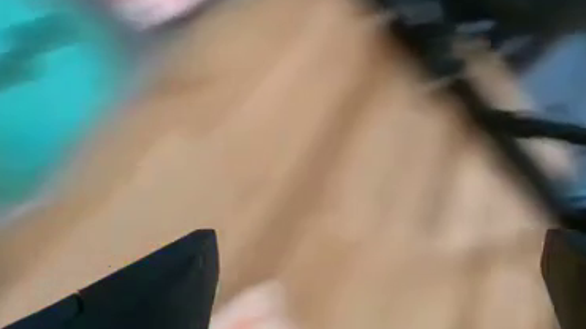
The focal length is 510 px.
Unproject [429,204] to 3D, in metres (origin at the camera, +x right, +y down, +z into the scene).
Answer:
(0.142, 0.042, 0.520)

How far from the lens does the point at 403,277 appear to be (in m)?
0.453

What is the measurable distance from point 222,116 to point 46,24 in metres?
0.168

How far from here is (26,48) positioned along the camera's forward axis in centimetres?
23.4

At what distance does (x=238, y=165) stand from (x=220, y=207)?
39mm

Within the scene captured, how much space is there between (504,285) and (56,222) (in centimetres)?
45.6

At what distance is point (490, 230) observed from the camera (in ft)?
1.883

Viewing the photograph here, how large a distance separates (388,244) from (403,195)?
61 mm

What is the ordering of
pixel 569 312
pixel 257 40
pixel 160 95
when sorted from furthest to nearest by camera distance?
pixel 257 40 → pixel 160 95 → pixel 569 312

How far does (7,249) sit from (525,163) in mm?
608

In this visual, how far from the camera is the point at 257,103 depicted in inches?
16.79

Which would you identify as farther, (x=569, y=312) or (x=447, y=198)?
(x=447, y=198)

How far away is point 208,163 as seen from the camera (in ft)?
1.232

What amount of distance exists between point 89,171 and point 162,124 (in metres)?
0.063

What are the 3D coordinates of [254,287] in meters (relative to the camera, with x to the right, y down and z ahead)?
(-0.026, 0.085, 0.358)

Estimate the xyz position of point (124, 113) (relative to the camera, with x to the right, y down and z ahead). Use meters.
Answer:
(-0.111, -0.034, 0.351)

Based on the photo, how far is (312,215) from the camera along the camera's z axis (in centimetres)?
41.6

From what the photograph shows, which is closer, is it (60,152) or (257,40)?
(60,152)

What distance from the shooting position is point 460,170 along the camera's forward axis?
581 mm

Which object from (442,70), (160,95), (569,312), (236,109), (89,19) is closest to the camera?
(569,312)

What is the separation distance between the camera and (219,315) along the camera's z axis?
12.57 inches

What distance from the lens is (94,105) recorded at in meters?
0.246
